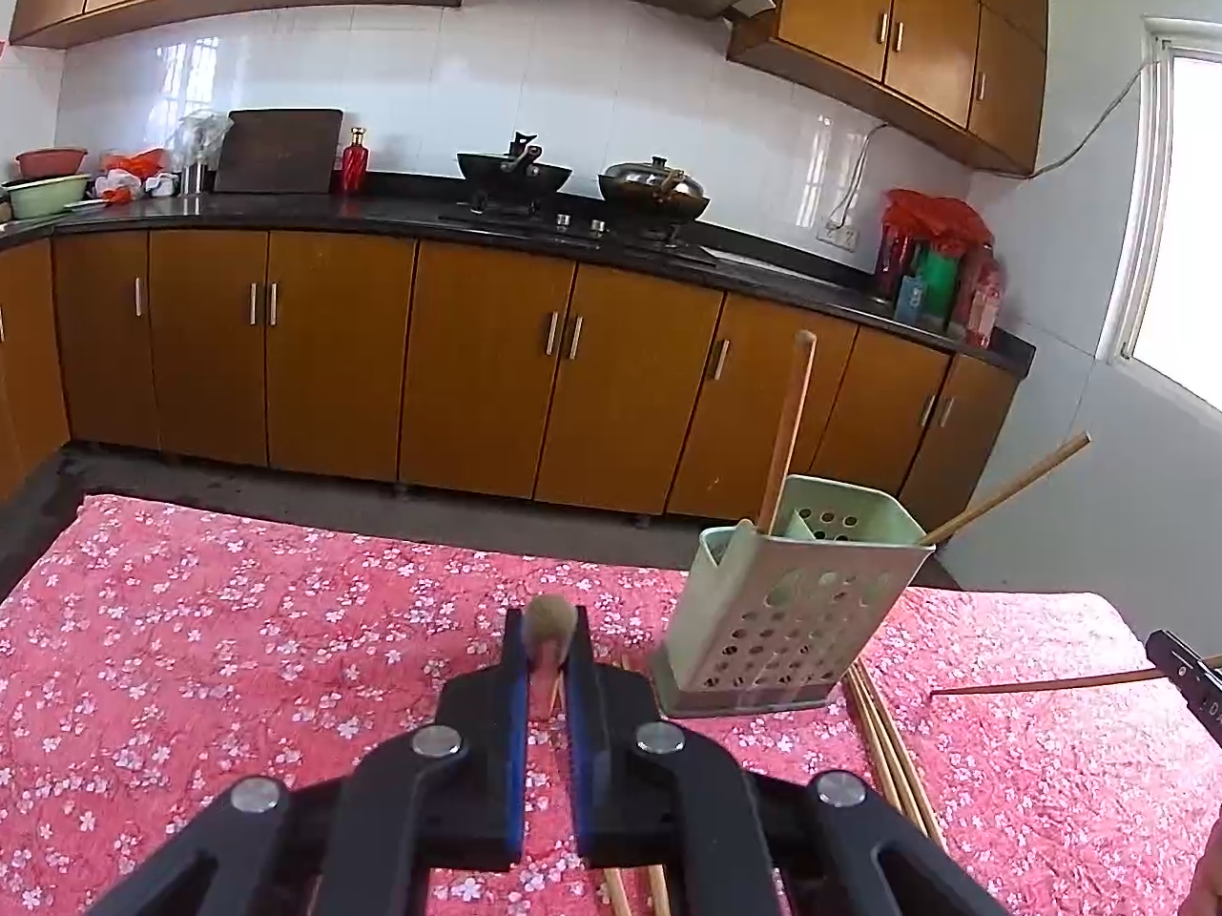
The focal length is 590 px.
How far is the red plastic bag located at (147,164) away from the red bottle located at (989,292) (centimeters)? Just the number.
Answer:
295.1
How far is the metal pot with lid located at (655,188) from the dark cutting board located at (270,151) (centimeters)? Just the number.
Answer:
125.5
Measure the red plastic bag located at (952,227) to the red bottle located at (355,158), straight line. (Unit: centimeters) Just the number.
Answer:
206.9
